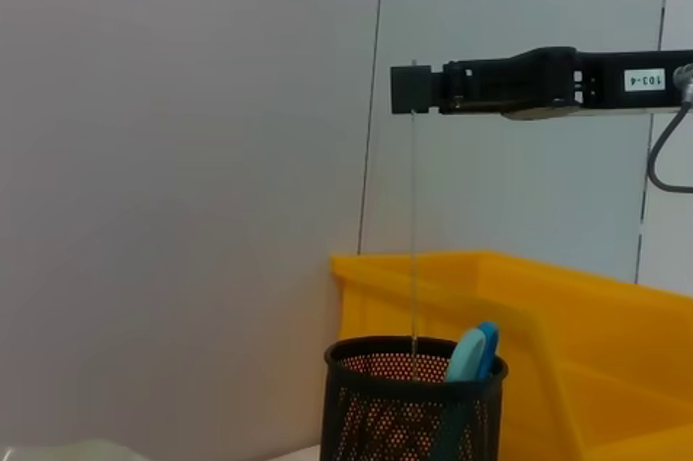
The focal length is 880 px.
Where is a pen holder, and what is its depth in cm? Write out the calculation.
Pixel: (411, 439)
Edges: (323, 423), (497, 435)
Apparent span = √((497 − 323)² + (435 − 423)²) = 174 px
True span ≈ 7.5 cm
Distance = focal length × true span / apparent span = 880 × 7.5 / 174 = 37.9 cm
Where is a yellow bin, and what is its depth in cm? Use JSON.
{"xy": [622, 407], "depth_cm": 54.7}
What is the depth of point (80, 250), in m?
0.44
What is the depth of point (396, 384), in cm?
36.1
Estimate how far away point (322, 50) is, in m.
0.55
